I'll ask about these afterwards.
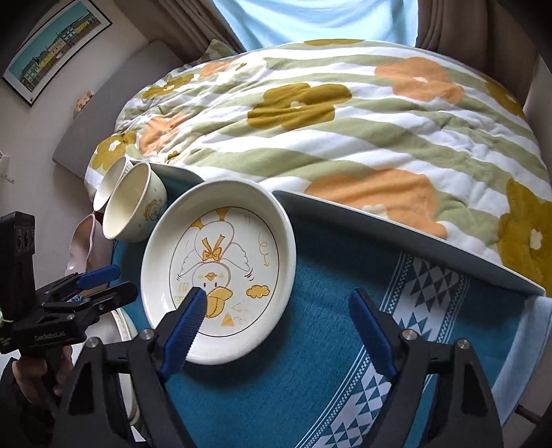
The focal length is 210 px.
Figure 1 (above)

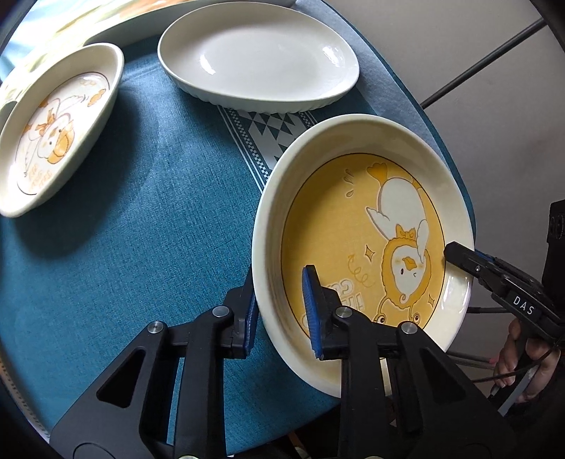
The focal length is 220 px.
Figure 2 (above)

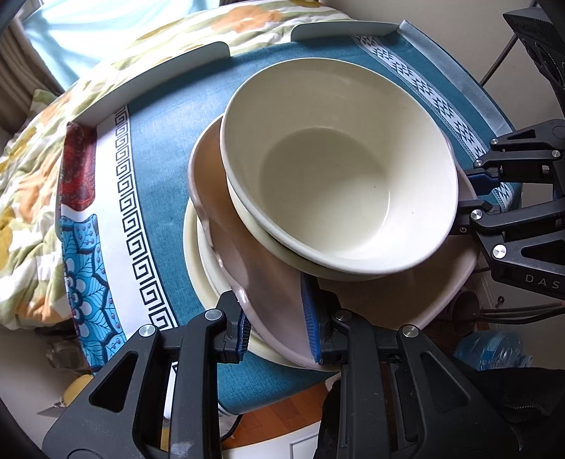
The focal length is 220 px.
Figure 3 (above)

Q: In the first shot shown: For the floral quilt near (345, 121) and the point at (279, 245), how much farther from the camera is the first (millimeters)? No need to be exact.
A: 252 millimeters.
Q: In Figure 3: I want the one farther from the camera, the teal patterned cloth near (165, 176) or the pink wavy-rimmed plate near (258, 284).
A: The teal patterned cloth.
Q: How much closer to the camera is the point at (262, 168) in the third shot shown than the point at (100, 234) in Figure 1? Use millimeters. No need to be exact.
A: 135 millimeters.
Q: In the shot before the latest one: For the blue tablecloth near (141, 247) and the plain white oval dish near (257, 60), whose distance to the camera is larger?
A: The plain white oval dish.
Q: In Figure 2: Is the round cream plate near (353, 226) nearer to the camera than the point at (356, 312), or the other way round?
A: The point at (356, 312).
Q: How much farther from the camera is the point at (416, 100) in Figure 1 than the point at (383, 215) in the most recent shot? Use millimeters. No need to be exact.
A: 267 millimeters.
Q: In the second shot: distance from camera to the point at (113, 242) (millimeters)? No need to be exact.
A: 96 millimeters.
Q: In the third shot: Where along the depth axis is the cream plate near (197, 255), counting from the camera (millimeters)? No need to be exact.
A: 140 millimeters.
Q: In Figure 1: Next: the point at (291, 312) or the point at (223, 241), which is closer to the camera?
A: The point at (291, 312).
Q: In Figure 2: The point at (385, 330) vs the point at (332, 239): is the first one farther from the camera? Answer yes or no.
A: No.
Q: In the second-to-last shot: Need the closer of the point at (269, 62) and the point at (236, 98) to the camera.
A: The point at (236, 98).
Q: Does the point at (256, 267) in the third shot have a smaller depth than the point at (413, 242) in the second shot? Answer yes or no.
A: Yes.
